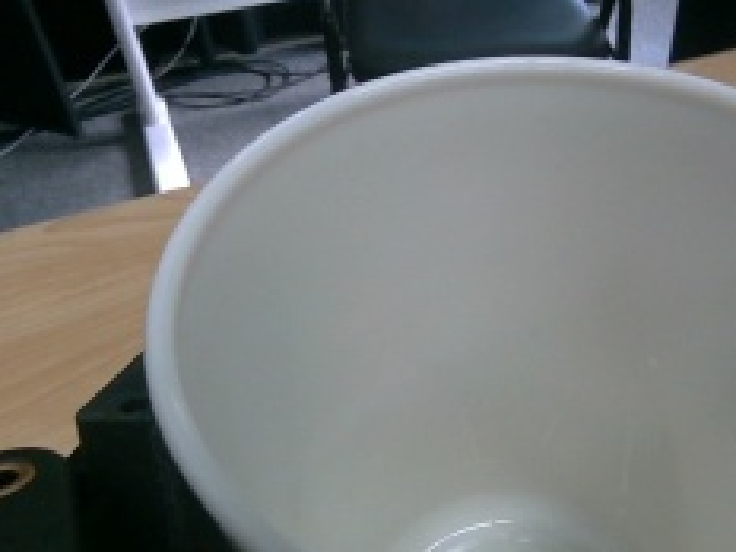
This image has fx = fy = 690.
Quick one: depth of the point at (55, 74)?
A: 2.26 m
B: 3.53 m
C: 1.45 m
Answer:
C
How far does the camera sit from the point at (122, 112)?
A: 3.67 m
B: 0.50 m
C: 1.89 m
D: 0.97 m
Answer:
C
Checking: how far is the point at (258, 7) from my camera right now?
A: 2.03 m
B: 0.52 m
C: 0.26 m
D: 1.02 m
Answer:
A
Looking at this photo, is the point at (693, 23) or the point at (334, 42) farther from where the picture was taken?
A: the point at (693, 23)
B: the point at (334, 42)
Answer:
A
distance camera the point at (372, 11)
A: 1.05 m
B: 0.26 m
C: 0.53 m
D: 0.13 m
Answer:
A
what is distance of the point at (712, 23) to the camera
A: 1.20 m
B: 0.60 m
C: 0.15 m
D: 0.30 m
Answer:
A
